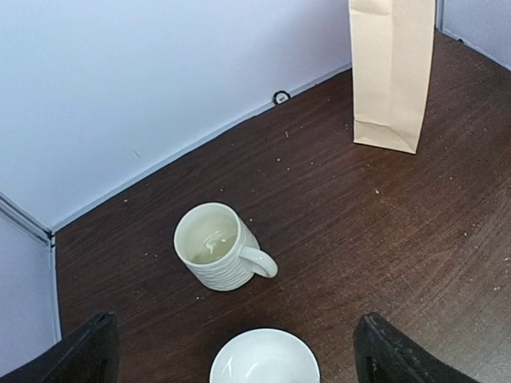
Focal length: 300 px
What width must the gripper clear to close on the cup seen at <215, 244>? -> ~3.4 inches.
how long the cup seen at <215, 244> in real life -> ~4.9 inches.
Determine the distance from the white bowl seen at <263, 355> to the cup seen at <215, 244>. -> ~7.0 inches.
